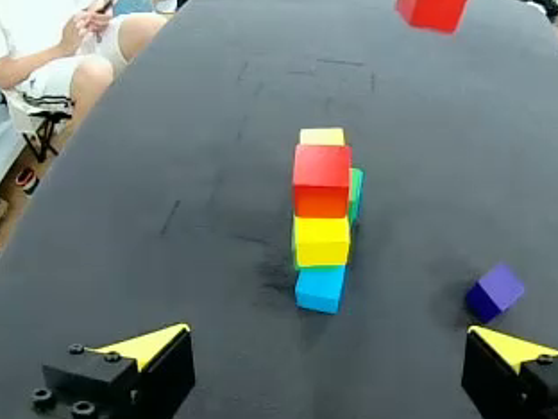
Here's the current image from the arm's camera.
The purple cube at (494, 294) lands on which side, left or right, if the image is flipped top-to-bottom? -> Right
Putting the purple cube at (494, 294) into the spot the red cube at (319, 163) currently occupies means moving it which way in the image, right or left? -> Left
